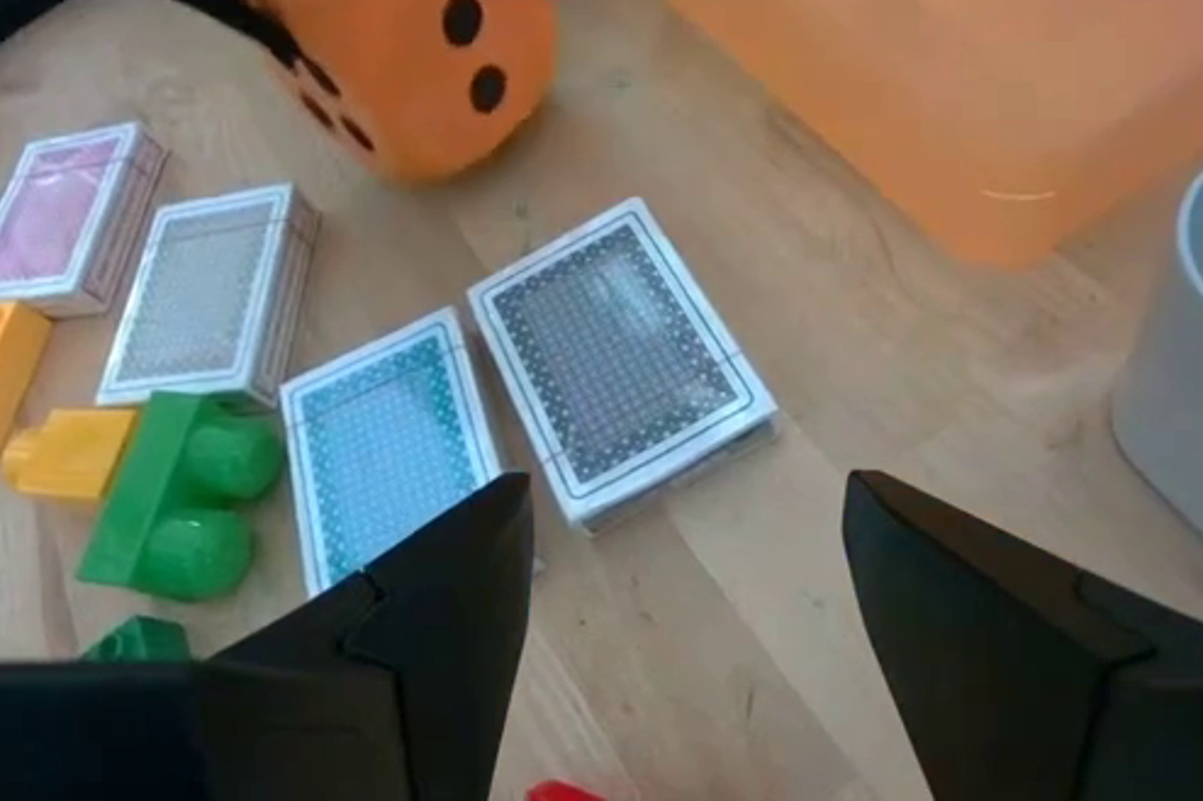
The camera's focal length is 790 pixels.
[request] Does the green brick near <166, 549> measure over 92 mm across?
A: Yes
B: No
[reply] B
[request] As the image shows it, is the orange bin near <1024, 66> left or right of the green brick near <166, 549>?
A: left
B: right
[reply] B
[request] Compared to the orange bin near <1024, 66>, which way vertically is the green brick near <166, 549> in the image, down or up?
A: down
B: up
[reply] A
